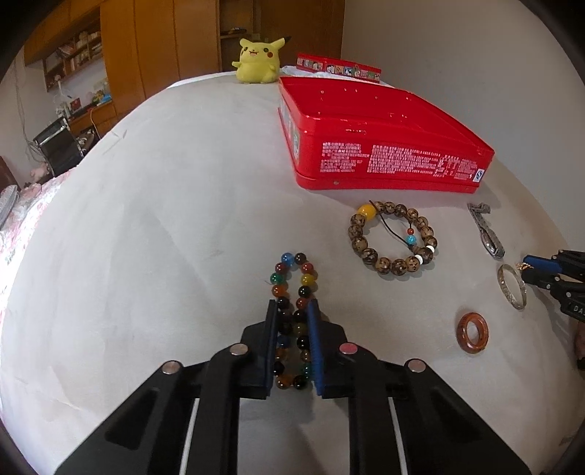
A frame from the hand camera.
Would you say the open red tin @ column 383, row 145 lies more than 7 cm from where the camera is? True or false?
true
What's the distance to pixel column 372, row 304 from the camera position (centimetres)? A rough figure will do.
The camera is 13 cm from pixel column 372, row 304.
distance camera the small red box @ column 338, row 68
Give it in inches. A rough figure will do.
Estimated at 21 in.
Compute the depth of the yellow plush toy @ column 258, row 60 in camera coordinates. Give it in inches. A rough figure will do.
About 18 in from the camera.
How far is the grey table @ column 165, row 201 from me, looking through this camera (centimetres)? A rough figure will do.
About 18 cm.
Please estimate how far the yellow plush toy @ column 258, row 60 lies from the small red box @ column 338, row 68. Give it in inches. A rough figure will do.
My estimate is 10 in.
